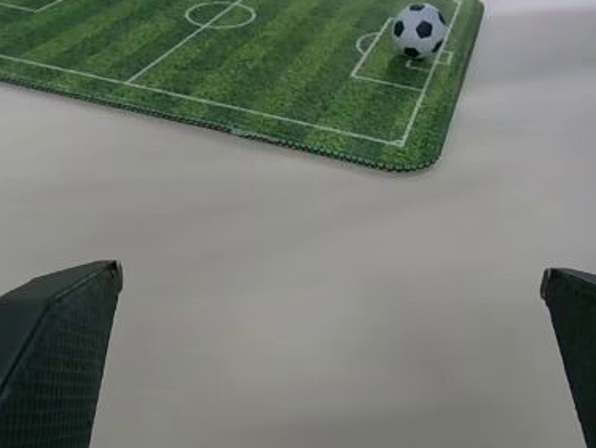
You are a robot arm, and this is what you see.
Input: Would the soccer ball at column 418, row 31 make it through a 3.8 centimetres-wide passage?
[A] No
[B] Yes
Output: [B] Yes
